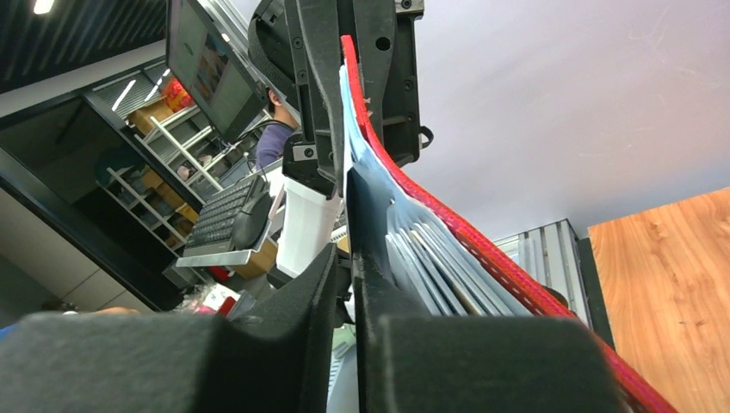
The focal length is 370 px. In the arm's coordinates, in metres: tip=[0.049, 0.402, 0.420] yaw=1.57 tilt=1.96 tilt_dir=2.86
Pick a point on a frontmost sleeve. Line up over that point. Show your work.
Frontmost sleeve: at (346, 129)
Where the gripper would land: below the image
Error right in the image: about 0.029 m
Error up in the image: about -0.004 m
Image right, in the arm's axes = (cos(yaw), sin(yaw)) = (cos(1.57), sin(1.57)) = (0.001, 1.000)
Image up, in the arm's axes = (-sin(yaw), cos(yaw)) = (-1.000, 0.001)
Move = error right * image right + error up * image up = 0.029 * (0.001, 1.000) + (-0.004) * (-1.000, 0.001) = (0.004, 0.029) m
Target = tip + move = (0.049, 0.402) + (0.004, 0.029) = (0.053, 0.431) m
Length of the move = sqrt(0.004^2 + 0.029^2) = 0.029 m
Lined up to begin with (within 0.02 m)? 0.029 >= 0.02, so no
